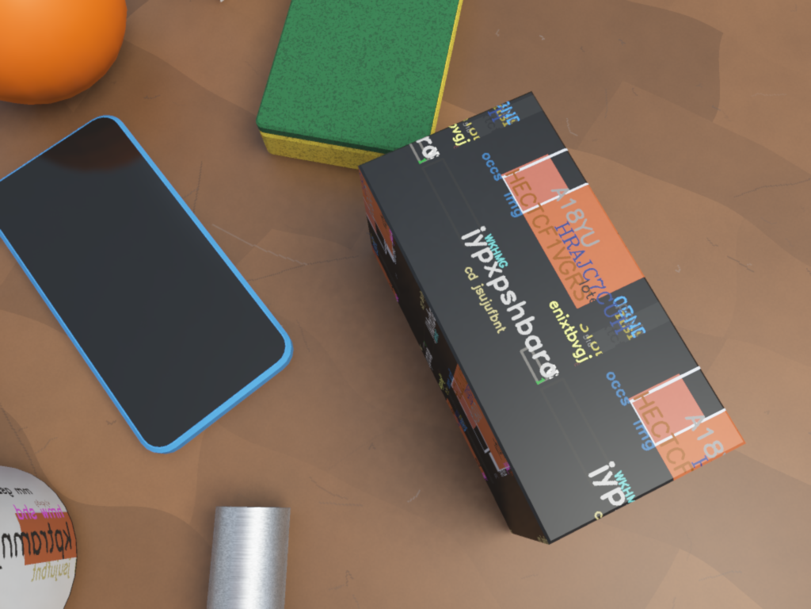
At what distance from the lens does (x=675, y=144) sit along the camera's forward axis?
30.1 centimetres

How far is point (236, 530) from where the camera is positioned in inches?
9.13

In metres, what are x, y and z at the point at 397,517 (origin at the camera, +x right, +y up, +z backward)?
(-0.003, -0.081, -0.258)

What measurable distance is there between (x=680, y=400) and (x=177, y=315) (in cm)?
18.9

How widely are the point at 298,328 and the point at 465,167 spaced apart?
0.10 metres

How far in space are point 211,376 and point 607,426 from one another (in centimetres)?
15.3

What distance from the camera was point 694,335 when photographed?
0.905 feet

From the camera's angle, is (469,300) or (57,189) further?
(57,189)

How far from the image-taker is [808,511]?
0.26m

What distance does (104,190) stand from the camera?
0.29 metres

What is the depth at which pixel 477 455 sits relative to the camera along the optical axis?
0.822ft

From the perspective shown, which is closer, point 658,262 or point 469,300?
point 469,300

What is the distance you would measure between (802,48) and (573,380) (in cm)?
22.8

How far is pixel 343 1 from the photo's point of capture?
0.29 m

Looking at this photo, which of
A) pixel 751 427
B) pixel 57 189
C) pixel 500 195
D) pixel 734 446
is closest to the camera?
pixel 734 446

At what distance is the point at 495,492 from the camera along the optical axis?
0.25 metres

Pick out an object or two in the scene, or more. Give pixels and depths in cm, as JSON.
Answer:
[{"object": "box", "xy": [538, 322], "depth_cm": 20.0}]

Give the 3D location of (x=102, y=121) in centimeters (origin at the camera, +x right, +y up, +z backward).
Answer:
(-13.4, 8.1, -29.9)
